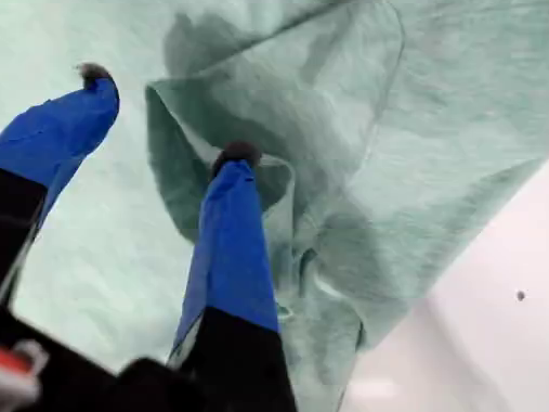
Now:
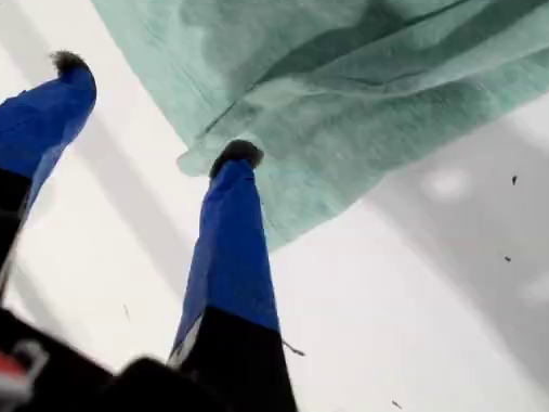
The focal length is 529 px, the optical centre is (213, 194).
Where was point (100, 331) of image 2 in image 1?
out of view
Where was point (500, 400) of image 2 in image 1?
out of view
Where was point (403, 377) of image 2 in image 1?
out of view
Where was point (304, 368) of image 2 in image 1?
out of view
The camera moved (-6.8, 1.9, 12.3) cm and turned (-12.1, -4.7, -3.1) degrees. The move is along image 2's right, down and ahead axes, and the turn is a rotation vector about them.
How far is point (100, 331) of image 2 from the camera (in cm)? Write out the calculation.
Same point in image 1: out of view, so can't triangulate
Depth: about 33.5 cm
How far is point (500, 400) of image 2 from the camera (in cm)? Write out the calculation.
Same point in image 1: out of view, so can't triangulate
Depth: about 19.1 cm
